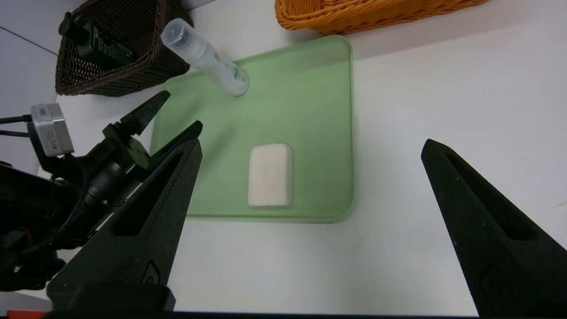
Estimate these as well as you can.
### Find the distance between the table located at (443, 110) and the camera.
0.341 m

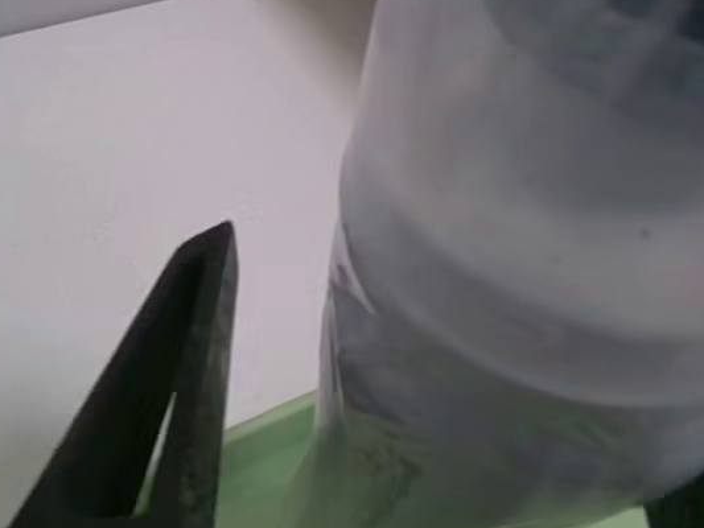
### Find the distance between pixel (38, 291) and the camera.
0.210 m

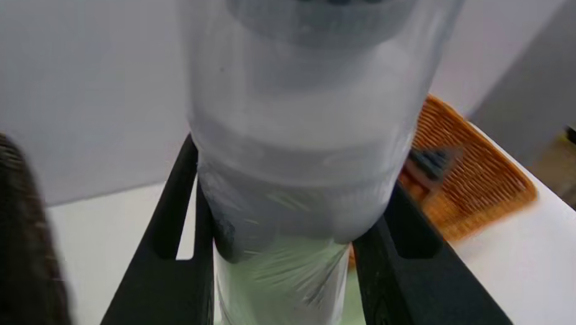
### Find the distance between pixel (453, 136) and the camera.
0.550 m

